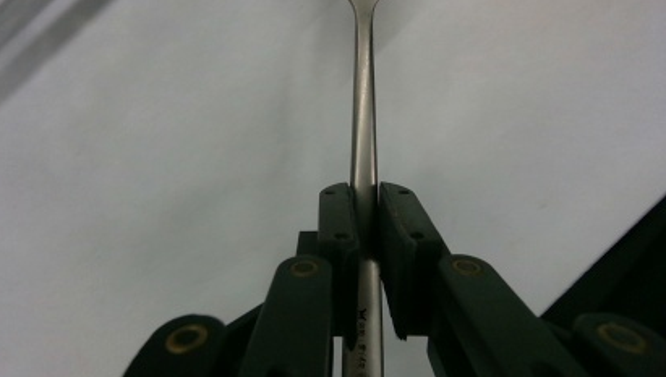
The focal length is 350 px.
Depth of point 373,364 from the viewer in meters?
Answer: approx. 0.089 m
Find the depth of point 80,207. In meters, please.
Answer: approx. 0.130 m
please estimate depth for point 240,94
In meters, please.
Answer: approx. 0.133 m
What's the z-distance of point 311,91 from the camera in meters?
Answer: approx. 0.135 m
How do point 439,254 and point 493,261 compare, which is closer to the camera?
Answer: point 439,254
